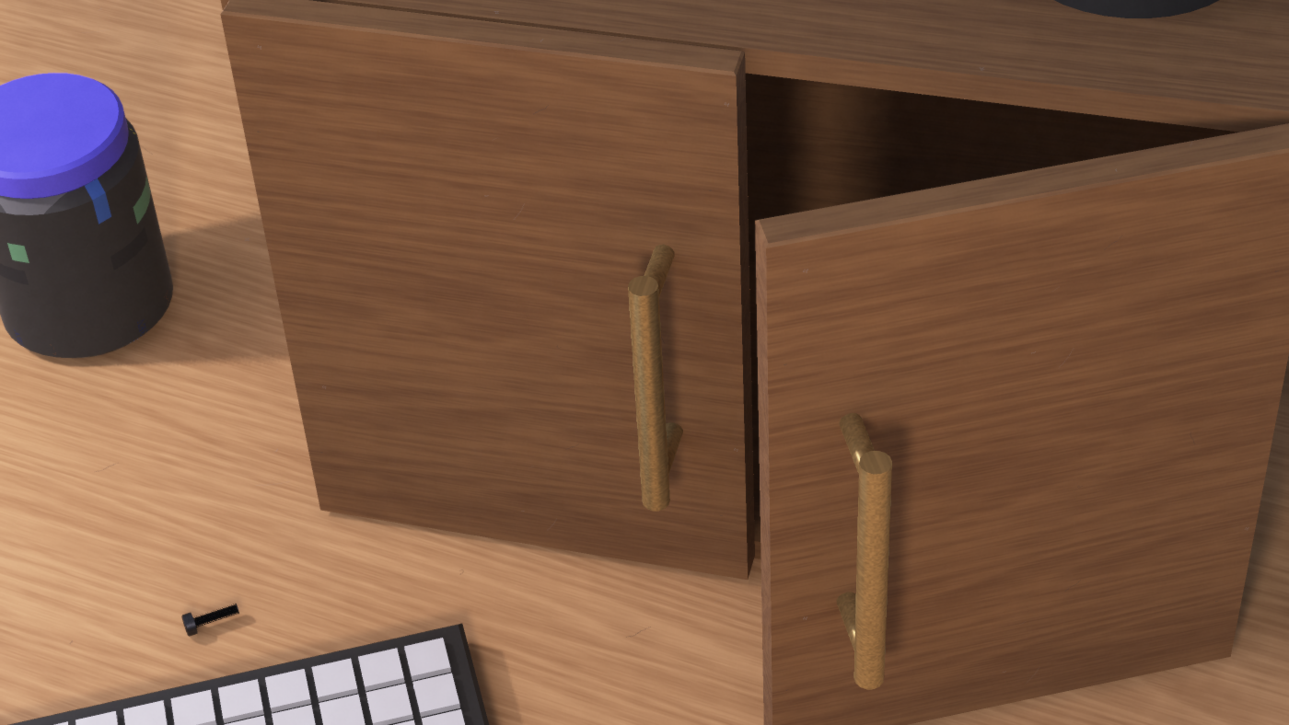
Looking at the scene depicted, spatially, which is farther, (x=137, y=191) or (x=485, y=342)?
(x=137, y=191)

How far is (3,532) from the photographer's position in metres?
1.07

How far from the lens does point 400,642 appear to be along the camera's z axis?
1.00 metres

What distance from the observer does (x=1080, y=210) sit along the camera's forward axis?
801mm

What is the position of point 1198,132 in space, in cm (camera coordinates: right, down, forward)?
(23.6, -9.8, 104.6)

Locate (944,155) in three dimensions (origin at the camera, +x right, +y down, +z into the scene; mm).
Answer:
(133, -92, 1090)

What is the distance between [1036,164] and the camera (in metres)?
1.08

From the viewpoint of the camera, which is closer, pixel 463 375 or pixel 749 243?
pixel 463 375

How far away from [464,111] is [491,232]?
2.26 inches

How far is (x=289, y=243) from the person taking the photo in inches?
37.79

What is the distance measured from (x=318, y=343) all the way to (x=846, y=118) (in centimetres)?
26.1

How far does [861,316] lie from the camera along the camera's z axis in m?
0.81

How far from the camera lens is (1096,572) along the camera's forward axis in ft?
3.06

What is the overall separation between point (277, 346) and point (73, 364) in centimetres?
9.6

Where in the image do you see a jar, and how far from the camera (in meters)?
[75,221], 1.090 meters

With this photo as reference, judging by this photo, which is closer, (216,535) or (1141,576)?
(1141,576)

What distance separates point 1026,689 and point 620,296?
0.745ft

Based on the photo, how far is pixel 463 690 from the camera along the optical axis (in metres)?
0.98
